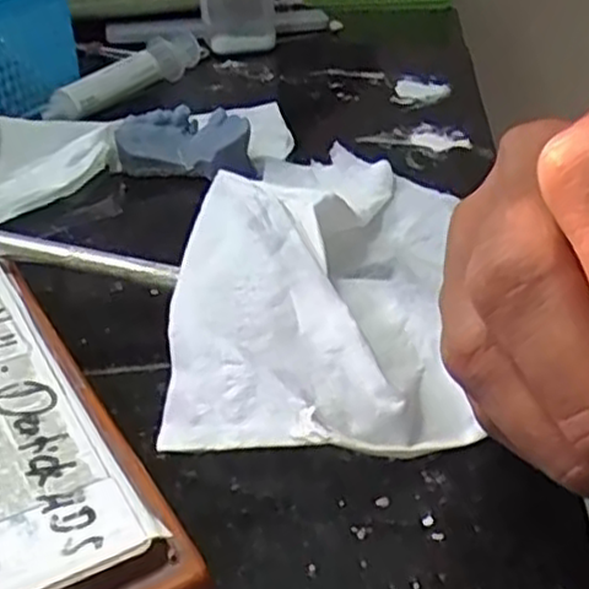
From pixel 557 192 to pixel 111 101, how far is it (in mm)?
334

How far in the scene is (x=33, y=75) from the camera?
1.304 ft

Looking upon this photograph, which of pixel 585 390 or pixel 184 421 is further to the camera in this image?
pixel 184 421

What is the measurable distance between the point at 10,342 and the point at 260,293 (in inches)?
2.52

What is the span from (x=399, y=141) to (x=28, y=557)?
270mm

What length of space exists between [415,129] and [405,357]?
7.41 inches

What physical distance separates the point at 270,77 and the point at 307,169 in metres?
0.153

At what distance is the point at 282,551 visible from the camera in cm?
17.6

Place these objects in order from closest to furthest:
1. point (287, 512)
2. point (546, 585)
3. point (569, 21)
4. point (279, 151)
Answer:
point (546, 585), point (287, 512), point (279, 151), point (569, 21)

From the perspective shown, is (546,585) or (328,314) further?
(328,314)

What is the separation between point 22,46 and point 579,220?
327 millimetres

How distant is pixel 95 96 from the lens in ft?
1.346

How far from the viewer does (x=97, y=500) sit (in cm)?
15.8

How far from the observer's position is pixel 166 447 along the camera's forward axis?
0.194m

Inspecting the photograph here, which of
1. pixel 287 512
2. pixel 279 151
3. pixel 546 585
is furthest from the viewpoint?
pixel 279 151

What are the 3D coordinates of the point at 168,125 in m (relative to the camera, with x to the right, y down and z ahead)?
(-0.053, -0.071, 0.343)

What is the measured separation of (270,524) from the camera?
0.183 meters

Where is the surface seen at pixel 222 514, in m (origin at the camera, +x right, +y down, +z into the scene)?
(-0.016, 0.050, 0.186)

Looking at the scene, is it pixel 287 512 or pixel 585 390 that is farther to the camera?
pixel 287 512

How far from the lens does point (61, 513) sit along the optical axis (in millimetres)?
155

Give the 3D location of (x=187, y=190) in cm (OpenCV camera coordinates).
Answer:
(-4.5, -4.4, 34.3)

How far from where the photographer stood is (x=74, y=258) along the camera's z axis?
247 millimetres

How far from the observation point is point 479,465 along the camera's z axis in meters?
0.196
